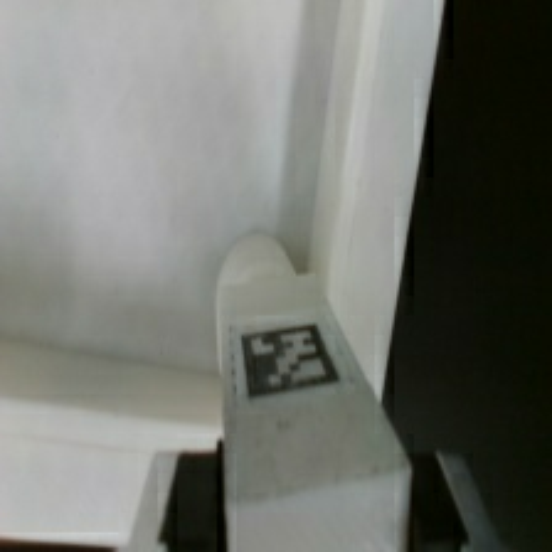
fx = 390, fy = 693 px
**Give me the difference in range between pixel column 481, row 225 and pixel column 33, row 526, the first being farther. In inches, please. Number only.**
2.0

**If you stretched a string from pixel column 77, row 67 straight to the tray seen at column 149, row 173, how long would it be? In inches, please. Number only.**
1.2

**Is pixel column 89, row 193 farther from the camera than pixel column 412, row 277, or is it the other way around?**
pixel column 412, row 277

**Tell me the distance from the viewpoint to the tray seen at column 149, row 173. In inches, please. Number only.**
5.5

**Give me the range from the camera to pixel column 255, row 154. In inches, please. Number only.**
5.8

